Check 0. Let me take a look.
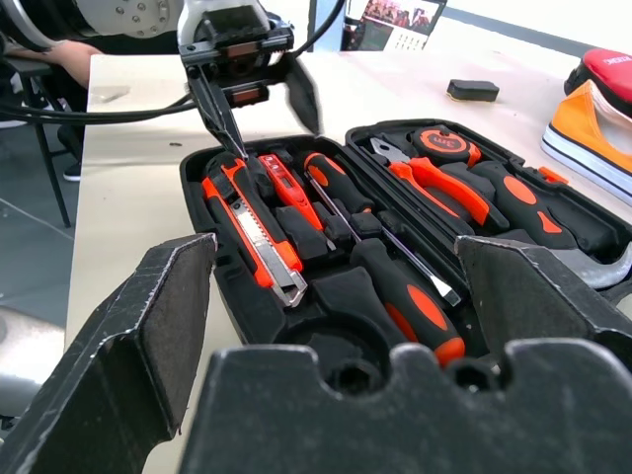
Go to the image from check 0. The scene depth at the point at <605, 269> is 24.8 centimeters.
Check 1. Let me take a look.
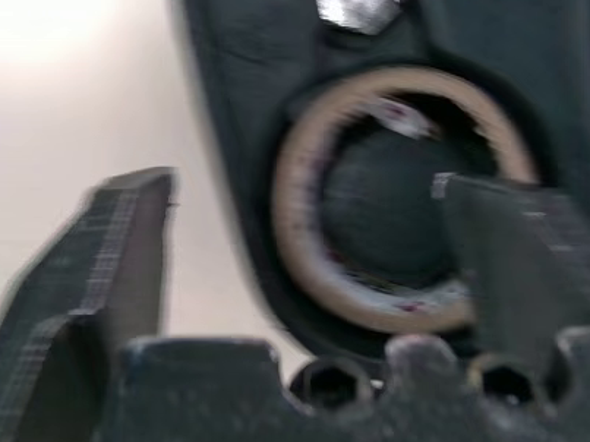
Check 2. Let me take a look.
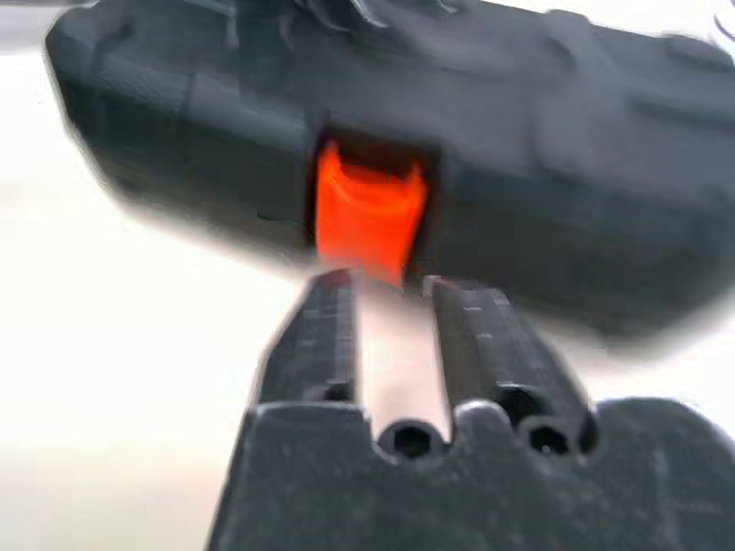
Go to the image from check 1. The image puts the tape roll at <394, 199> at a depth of 11.6 centimeters.
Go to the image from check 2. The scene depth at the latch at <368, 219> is 12.2 centimeters.
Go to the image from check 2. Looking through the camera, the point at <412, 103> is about 12.5 centimeters away.
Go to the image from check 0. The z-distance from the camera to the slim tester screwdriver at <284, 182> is 30.1 centimeters.
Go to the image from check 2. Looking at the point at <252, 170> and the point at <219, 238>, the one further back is the point at <219, 238>.
